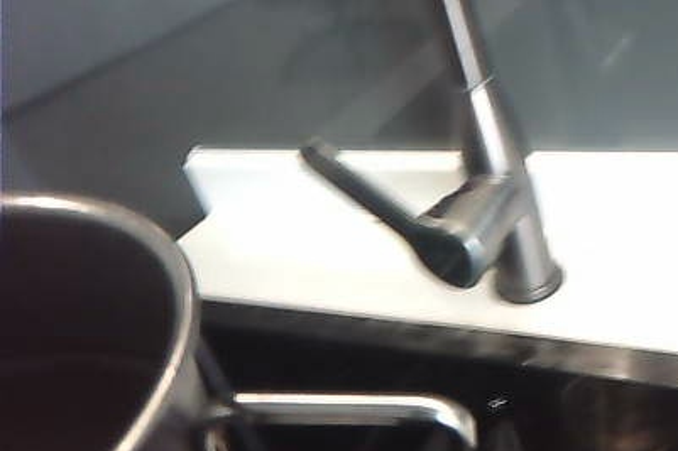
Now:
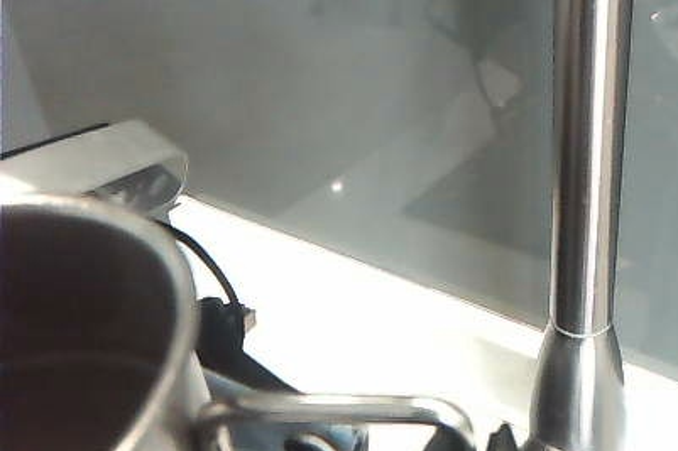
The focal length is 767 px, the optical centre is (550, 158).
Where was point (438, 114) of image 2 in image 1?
[358, 0]
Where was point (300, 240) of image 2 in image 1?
[288, 150]
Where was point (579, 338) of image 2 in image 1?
[471, 90]
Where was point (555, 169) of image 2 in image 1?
out of view
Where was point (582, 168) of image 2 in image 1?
out of view
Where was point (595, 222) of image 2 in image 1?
out of view
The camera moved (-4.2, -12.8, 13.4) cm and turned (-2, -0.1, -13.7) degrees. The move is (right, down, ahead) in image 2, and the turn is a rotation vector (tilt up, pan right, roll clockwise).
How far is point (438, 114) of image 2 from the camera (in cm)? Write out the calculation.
Match in image 1: (358, 0)
Lens distortion: small
Without the rotation = (358, 0) rotated by (2, 0.1, 13.7) degrees = (404, -69)
Disparity in y = -69 − 114 = -183 px
Pixels from centre = -69 − 158 = -227 px
Depth = (focal length × move down − pixels from centre × move ahead) ÷ disparity = (767 × (-12.8) − (-227) × 13.4) ÷ (-183) = (-9817.6 − (-3041.8)) ÷ (-183) = -6775.8 ÷ (-183) = 37.0 cm
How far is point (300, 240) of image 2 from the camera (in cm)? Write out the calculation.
Match in image 1: (288, 150)
Lens distortion: small
Without the rotation = (288, 150) rotated by (2, 0.1, 13.7) degrees = (301, 62)
Disparity in y = 62 − 240 = -178 px
Pixels from centre = 62 − 158 = -96 px
Depth = (focal length × move down − pixels from centre × move ahead) ÷ disparity = (767 × (-12.8) − (-96) × 13.4) ÷ (-178) = (-9817.6 − (-1286.4)) ÷ (-178) = -8531.2 ÷ (-178) = 47.9 cm
